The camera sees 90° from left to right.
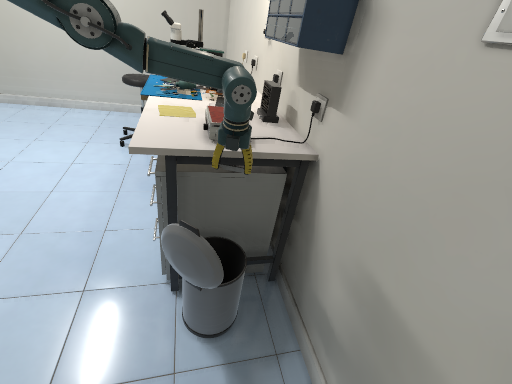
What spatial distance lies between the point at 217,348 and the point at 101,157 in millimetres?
1845

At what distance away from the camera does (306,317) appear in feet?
3.500

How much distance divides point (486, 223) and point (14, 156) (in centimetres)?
274.6

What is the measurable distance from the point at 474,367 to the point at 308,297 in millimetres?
634

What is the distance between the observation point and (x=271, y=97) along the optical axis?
1127 mm

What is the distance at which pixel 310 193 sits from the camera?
103.1 centimetres

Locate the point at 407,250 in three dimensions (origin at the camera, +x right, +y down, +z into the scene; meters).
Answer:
(0.346, 0.134, 0.586)

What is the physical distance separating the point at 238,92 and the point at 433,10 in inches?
16.96

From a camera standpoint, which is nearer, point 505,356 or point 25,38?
point 505,356

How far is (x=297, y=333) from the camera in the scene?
1118 millimetres

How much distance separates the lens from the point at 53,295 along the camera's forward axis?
1.125 m

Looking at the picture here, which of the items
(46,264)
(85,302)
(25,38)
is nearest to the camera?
(85,302)

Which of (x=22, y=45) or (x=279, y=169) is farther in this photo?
(x=22, y=45)

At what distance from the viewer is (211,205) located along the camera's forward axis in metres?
1.078

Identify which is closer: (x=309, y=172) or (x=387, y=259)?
(x=387, y=259)

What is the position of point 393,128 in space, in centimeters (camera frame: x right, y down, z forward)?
(33.4, -15.4, 62.4)

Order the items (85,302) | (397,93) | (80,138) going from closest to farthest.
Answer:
(397,93)
(85,302)
(80,138)

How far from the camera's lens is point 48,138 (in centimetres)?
229.2

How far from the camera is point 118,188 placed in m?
1.837

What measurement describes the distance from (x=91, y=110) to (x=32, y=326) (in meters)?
2.701

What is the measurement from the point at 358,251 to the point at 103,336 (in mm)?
1026

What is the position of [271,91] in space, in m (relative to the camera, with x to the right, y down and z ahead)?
(0.067, -0.436, 1.112)

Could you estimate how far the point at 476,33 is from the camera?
447mm
